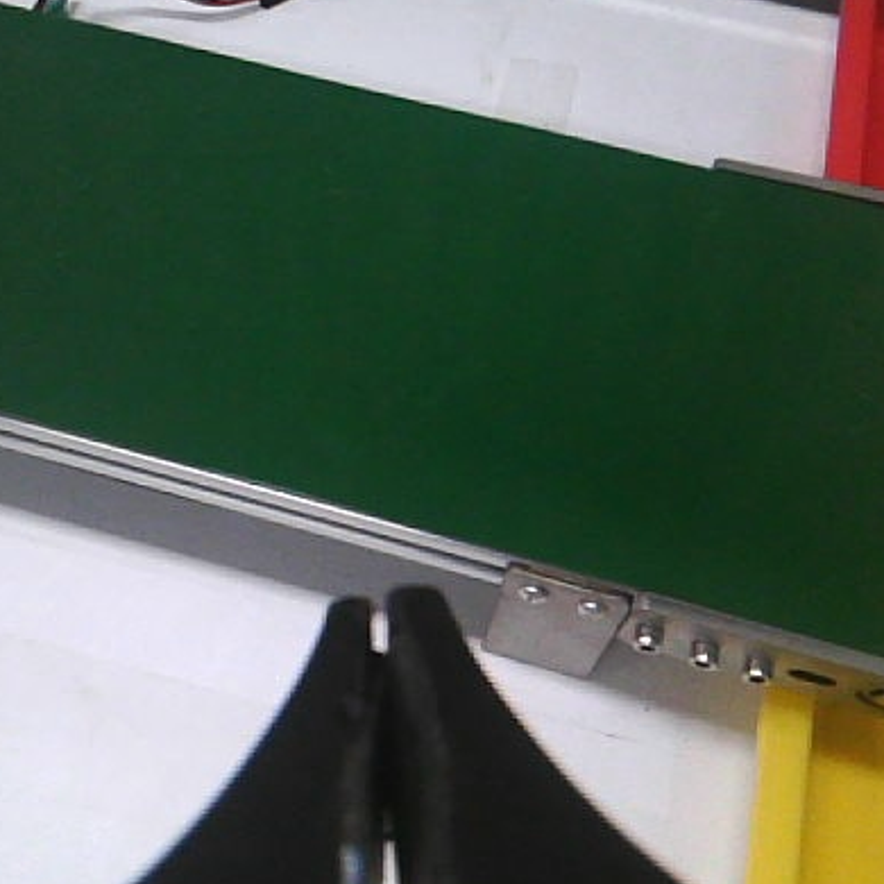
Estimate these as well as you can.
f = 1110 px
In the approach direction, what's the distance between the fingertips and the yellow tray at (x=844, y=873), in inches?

Approx. 6.0 inches.

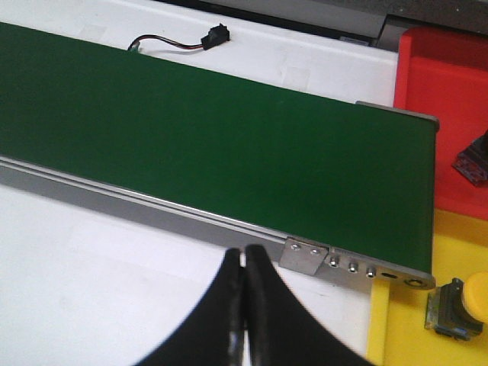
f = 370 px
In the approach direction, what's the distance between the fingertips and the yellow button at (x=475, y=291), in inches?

Approx. 4.9 inches.

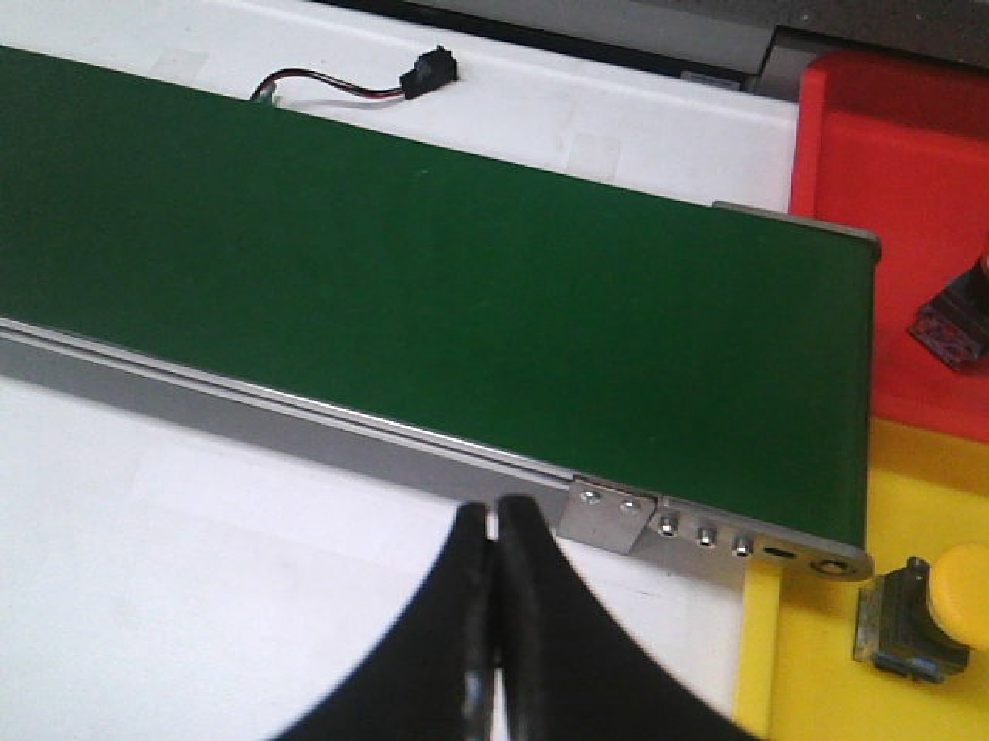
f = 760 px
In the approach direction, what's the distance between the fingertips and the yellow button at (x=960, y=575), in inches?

Approx. 5.0 inches.

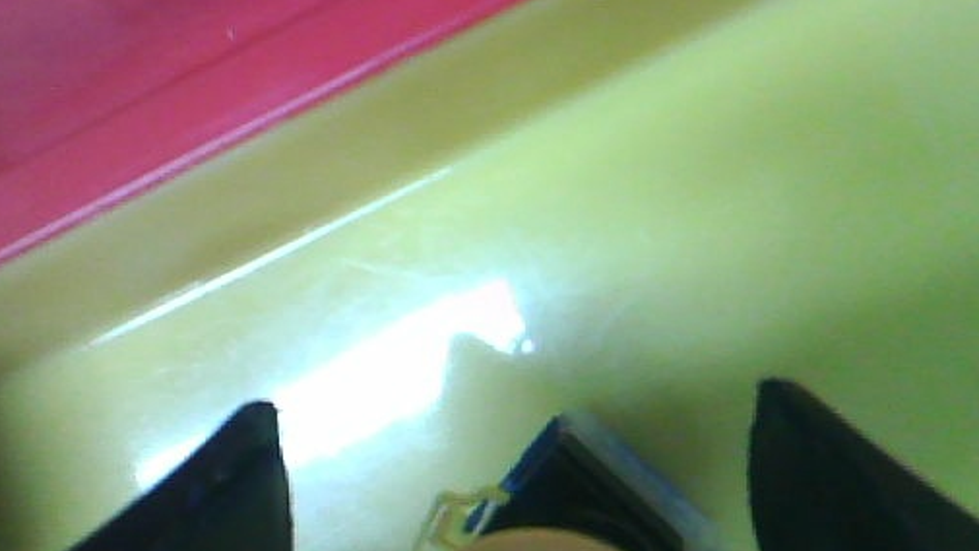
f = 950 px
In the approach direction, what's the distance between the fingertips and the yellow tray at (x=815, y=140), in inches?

Approx. 2.7 inches.

